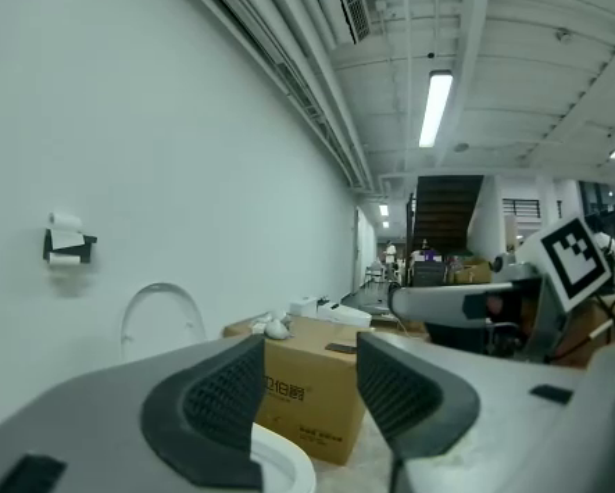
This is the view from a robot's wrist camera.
Who's farther from the camera here, the point at (394, 327) or the raised lid at (161, 308)?
Answer: The point at (394, 327)
Need to know how much deeper the point at (407, 171) is than the point at (436, 331).
Answer: 314 centimeters
Estimate the real-world distance between the raised lid at (161, 308) and the point at (436, 331).
Answer: 84 centimeters
Along the viewing direction, how far away is the point at (382, 171)?
Answer: 356 centimeters
How far is the point at (468, 134) from where the picture was taken?
Answer: 221 centimeters
Is the point at (274, 146) farther from the camera than the point at (311, 206)?
Answer: No
If you stretched a string from the point at (311, 206) straight to the point at (407, 171), how long would it be?
Answer: 210 centimeters
